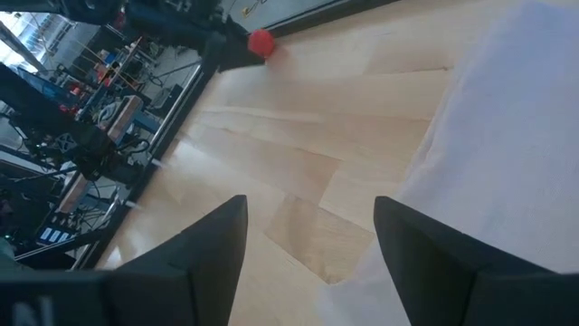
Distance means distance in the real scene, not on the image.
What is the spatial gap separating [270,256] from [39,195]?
2083 mm

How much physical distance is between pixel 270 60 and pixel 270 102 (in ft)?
0.384

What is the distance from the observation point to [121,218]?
66.6 cm

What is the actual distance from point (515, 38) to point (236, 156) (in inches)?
12.93

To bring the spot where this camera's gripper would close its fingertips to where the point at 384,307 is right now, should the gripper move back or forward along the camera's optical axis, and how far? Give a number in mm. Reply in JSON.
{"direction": "forward", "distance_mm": 58}

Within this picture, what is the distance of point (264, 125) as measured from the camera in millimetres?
399

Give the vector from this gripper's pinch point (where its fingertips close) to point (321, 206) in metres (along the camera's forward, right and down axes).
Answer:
(0.143, 0.018, 0.020)

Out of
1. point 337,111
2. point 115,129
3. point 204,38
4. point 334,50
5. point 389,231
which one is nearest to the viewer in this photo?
point 389,231

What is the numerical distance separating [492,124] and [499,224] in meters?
0.057

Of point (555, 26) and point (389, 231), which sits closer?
point (389, 231)

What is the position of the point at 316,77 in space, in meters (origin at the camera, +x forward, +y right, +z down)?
(0.364, 0.035, -0.105)

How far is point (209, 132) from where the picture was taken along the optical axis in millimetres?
541

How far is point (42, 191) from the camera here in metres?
1.762

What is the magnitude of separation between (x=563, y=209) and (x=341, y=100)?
8.05 inches

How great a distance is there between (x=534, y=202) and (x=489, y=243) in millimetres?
29

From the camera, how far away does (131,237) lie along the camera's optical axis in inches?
22.46

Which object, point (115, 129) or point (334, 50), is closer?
point (334, 50)

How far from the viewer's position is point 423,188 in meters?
0.182

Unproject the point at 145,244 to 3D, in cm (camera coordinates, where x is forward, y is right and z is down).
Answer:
(50.3, -24.8, 14.5)

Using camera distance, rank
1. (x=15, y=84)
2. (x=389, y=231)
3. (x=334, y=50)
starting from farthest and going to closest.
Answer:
(x=15, y=84) > (x=334, y=50) > (x=389, y=231)

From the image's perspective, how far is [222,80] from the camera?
0.648 meters

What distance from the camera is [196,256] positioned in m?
0.062

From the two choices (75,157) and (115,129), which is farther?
(115,129)

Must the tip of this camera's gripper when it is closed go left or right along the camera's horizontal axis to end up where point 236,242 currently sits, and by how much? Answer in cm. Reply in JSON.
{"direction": "left", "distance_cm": 2.6}

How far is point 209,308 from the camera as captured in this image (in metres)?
0.068

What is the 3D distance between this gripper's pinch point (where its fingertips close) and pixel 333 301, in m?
0.105

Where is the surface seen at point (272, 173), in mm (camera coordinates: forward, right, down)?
(329, -17, 13)
